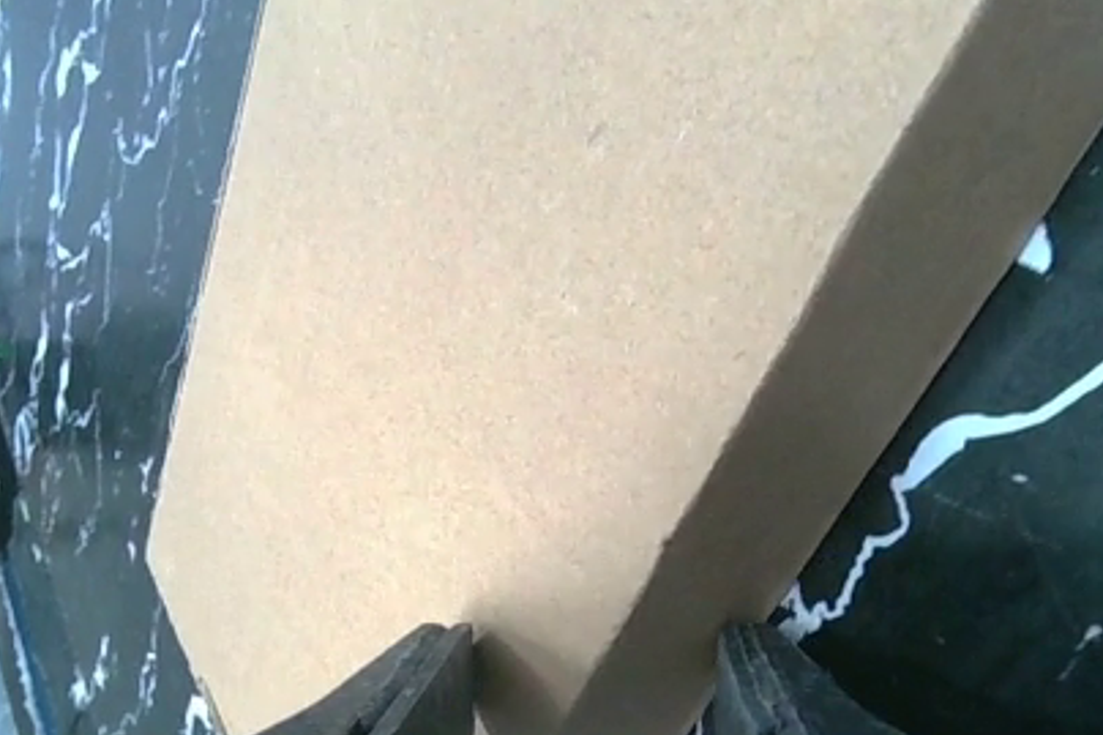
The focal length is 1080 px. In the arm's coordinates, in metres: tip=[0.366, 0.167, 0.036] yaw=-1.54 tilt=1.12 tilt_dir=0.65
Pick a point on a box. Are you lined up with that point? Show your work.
Box: at (637, 173)
Going straight down, the gripper lands at: (590, 644)
Gap right in the image: about 0.024 m
Gap up in the image: about 0.057 m
Image right, in the arm's axes = (cos(yaw), sin(yaw)) = (cos(-1.54), sin(-1.54)) = (0.031, -1.000)
Image up, in the arm's axes = (-sin(yaw), cos(yaw)) = (1.000, 0.031)
Move = gap right * image right + gap up * image up = 0.024 * (0.031, -1.000) + 0.057 * (1.000, 0.031) = (0.058, -0.022) m
New position = tip + move = (0.366, 0.167) + (0.058, -0.022) = (0.424, 0.145) m
Distance to move = sqrt(0.058^2 + (-0.022)^2) = 0.062 m
Lined up (within 0.02 m)? 0.062 >= 0.02, so no
